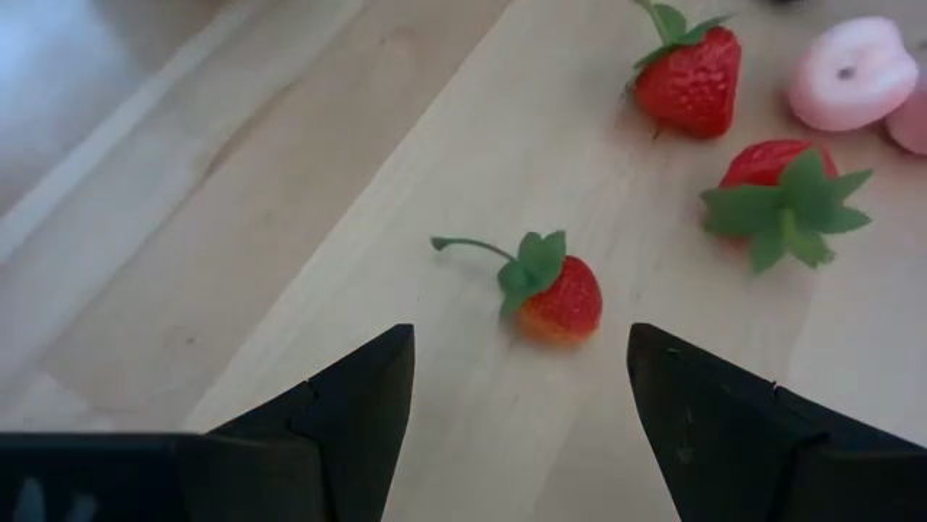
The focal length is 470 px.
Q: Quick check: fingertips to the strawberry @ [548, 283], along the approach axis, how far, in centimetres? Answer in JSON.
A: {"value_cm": 2.3}
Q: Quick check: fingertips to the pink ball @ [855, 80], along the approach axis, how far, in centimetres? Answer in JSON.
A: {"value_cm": 6.1}
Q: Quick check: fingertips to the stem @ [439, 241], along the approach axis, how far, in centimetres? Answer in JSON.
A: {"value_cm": 4.5}
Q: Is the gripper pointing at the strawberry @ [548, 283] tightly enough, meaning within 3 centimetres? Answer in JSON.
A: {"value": true}
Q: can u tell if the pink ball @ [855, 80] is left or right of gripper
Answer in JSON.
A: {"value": "right"}
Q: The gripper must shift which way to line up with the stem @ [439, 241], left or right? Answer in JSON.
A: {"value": "left"}
